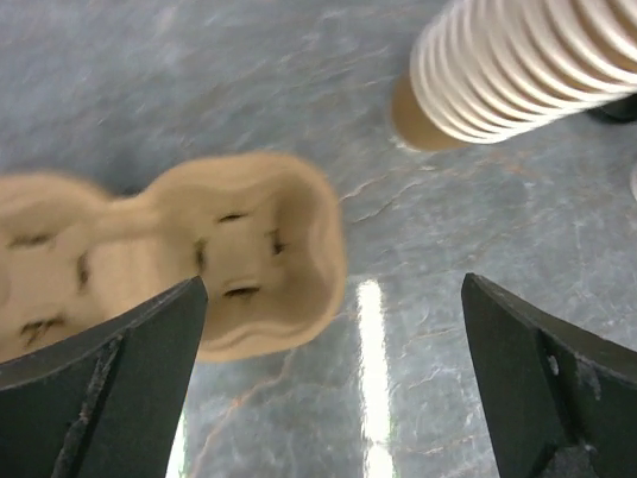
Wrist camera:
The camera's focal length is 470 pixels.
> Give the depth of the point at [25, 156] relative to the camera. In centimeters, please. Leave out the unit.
32.6
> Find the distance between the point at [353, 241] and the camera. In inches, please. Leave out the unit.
14.6
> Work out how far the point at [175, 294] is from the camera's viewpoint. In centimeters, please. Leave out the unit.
12.6
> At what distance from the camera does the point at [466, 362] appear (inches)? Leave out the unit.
15.3
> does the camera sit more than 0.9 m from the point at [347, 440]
no
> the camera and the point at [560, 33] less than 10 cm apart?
no
